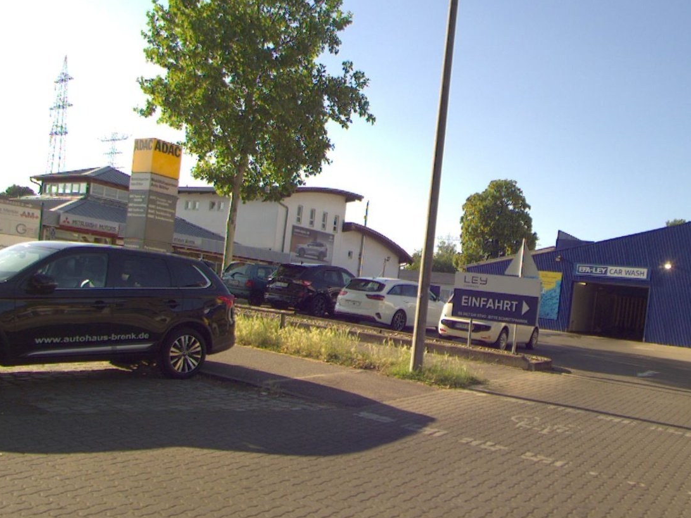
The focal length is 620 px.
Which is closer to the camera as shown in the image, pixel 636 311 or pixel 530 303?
pixel 530 303

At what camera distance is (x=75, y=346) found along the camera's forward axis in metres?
7.60

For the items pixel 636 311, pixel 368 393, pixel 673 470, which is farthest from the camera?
pixel 636 311

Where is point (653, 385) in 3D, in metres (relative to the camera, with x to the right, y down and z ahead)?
(6.30, 2.46, 12.00)

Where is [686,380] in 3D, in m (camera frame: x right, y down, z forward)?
(7.77, 2.64, 13.32)

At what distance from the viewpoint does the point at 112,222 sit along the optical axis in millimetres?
40701

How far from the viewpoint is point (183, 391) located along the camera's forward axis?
319 inches

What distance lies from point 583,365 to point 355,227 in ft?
133

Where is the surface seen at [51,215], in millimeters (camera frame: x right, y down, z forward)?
(-15046, -2038, 34704)

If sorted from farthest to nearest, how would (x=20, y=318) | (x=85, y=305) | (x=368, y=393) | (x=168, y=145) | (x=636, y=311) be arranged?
(x=636, y=311)
(x=168, y=145)
(x=368, y=393)
(x=85, y=305)
(x=20, y=318)

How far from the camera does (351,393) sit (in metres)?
8.43

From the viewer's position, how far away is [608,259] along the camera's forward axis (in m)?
28.0

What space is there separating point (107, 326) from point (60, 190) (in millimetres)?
43896

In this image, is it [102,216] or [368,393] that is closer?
[368,393]

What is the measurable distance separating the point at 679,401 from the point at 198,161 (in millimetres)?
17999

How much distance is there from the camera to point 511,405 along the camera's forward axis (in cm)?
841

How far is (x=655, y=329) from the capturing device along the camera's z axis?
2625cm

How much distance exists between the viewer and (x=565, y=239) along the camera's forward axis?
100 feet

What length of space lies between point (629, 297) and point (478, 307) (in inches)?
872

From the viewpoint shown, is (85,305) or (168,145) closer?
(85,305)

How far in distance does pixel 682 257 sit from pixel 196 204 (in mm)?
39795

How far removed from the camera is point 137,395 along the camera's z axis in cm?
757

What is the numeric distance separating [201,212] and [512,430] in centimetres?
4952
